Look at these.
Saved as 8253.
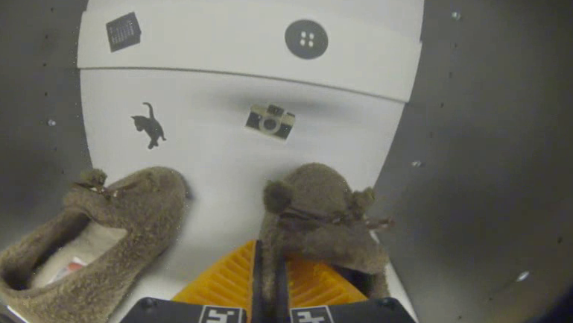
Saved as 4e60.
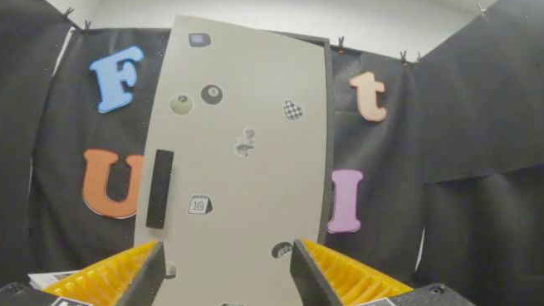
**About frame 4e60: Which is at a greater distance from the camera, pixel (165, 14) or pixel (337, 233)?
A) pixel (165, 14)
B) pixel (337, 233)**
A) pixel (165, 14)

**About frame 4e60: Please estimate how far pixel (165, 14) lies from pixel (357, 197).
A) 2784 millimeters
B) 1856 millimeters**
B) 1856 millimeters

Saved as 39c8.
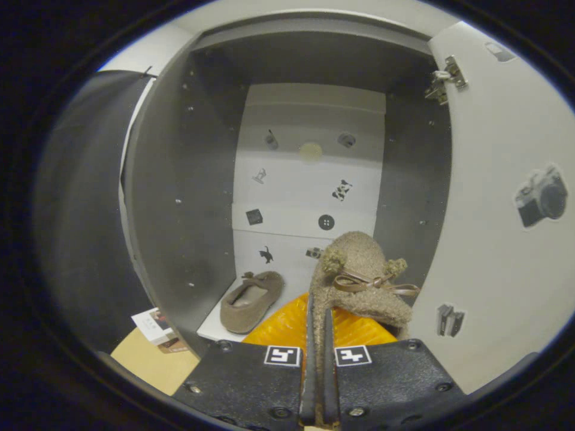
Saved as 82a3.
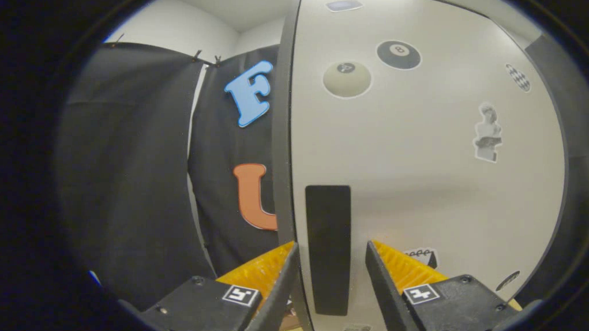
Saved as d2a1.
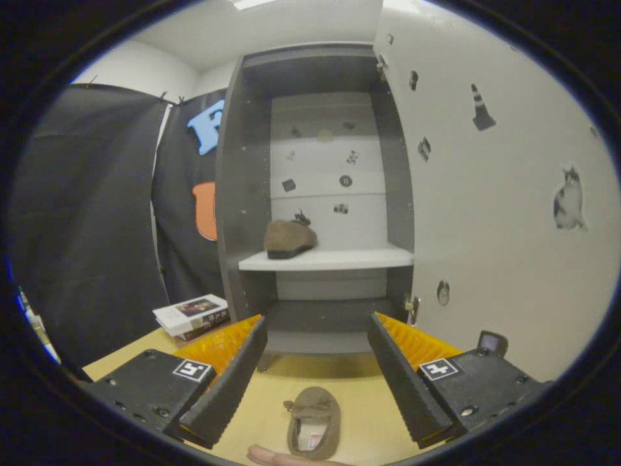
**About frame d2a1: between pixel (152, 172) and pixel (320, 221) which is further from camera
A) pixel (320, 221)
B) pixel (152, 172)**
B) pixel (152, 172)

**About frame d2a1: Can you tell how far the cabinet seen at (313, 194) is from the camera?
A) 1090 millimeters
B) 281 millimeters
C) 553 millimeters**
C) 553 millimeters

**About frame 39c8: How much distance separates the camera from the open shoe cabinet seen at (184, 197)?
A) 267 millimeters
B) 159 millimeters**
A) 267 millimeters

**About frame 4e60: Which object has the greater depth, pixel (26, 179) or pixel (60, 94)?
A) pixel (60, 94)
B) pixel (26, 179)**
A) pixel (60, 94)

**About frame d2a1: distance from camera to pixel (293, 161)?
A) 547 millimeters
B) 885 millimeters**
A) 547 millimeters

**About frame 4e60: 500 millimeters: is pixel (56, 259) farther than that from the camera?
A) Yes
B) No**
A) Yes

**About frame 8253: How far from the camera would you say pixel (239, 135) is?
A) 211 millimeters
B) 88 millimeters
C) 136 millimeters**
A) 211 millimeters

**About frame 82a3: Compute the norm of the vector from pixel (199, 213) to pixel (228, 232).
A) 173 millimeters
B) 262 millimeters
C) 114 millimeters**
A) 173 millimeters

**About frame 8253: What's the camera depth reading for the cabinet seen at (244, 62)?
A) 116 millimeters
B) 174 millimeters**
B) 174 millimeters

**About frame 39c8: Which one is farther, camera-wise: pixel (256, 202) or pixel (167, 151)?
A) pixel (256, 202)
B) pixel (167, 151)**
A) pixel (256, 202)

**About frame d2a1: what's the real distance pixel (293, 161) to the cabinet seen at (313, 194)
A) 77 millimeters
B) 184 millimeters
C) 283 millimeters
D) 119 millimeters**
D) 119 millimeters

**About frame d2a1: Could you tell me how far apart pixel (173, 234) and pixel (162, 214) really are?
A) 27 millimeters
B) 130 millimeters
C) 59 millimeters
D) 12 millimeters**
B) 130 millimeters

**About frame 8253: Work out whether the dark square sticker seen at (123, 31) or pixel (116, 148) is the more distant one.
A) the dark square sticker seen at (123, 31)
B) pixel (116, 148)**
B) pixel (116, 148)

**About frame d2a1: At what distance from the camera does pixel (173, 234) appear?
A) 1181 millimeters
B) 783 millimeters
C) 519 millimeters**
B) 783 millimeters

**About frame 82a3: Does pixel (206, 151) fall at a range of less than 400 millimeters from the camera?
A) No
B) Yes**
A) No

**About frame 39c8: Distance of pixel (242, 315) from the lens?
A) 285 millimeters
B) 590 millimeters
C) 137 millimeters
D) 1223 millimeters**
A) 285 millimeters

